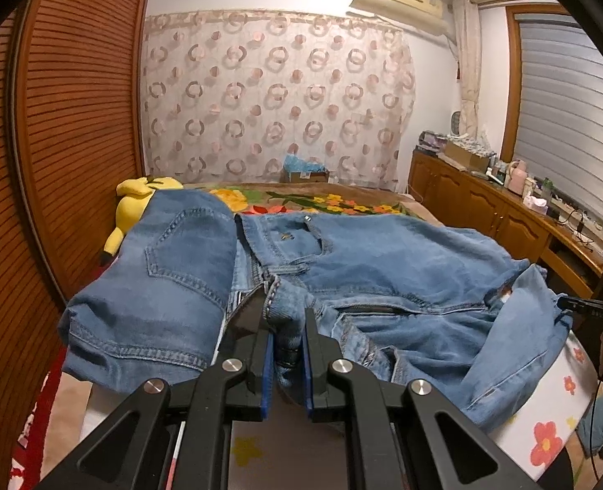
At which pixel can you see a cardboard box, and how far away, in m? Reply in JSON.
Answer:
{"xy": [305, 173], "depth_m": 1.897}

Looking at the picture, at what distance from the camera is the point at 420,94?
187.2 centimetres

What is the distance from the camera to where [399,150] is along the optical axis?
82.47 inches

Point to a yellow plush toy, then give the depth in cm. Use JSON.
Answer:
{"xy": [137, 200], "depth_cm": 76.4}

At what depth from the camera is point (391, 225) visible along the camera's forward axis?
0.44 m

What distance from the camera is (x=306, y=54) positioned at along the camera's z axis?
161.3cm

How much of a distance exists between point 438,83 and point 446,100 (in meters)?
0.18

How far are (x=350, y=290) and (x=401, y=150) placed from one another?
2.25 m

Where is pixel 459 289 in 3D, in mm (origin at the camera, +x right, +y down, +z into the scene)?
(220, 58, 304)

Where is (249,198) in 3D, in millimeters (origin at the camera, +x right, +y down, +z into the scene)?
(-250, -227, 1214)

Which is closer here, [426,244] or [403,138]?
[426,244]

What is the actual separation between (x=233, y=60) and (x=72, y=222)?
1699 mm

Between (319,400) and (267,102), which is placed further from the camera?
(267,102)

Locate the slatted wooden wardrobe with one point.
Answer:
[45,142]

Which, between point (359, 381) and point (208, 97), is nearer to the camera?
point (359, 381)

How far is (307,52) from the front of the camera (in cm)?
160.7

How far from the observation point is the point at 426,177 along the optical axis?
2.01 m

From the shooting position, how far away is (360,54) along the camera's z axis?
164.9 cm

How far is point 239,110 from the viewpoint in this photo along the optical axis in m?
1.77

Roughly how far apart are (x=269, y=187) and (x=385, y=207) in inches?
24.90
